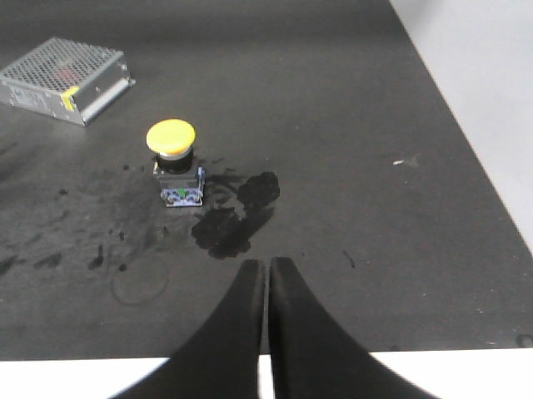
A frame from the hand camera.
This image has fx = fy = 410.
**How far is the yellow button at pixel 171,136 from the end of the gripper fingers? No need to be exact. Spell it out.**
twenty-three centimetres

